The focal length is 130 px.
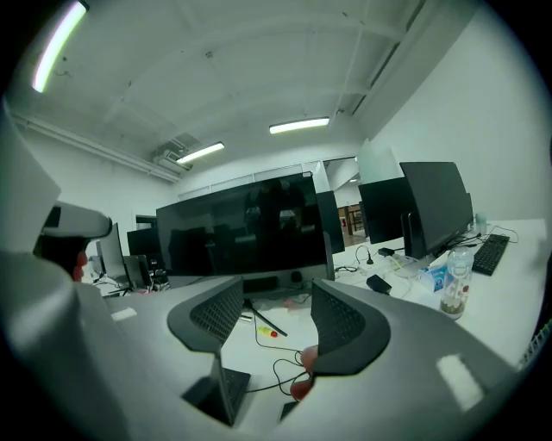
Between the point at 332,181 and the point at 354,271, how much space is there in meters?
2.713

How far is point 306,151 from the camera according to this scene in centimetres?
286.4

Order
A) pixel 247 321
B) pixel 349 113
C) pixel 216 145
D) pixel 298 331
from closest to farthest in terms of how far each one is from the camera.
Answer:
1. pixel 298 331
2. pixel 247 321
3. pixel 216 145
4. pixel 349 113

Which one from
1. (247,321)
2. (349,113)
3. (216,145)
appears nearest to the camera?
(247,321)

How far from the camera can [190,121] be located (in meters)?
2.061

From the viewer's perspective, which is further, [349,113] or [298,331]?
[349,113]

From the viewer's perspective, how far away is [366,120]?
2.323m

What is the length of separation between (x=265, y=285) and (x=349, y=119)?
4209 mm

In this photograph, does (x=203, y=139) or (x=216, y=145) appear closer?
(x=216, y=145)

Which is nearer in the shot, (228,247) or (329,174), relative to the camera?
(228,247)

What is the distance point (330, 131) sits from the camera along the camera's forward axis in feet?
9.228

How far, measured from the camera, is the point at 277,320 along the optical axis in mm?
374

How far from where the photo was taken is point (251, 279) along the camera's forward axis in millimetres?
376

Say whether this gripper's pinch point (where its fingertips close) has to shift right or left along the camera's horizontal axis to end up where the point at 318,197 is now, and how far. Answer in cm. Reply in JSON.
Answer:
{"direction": "right", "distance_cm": 25.5}

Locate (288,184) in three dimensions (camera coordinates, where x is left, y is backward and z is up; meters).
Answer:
(-0.033, -0.366, 0.090)

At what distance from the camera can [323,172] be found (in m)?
2.799

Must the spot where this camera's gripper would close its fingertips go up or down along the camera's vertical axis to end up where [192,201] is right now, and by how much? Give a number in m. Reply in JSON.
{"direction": "up", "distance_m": 0.104}

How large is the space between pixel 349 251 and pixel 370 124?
3.150m

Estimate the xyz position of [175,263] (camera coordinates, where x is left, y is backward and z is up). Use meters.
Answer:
(0.383, -0.401, -0.179)

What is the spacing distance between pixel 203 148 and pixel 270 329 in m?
2.937

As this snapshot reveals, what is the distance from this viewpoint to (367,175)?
2.413m

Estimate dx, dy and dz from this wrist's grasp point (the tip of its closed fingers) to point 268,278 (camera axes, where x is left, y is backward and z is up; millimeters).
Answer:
(18, -264, -137)

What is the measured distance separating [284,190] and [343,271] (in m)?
0.576

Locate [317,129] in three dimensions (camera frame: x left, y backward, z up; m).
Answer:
(-1.028, -2.843, 2.180)

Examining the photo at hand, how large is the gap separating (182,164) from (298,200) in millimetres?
3810

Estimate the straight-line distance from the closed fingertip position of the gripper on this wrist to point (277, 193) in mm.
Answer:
288

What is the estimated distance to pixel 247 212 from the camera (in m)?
0.377
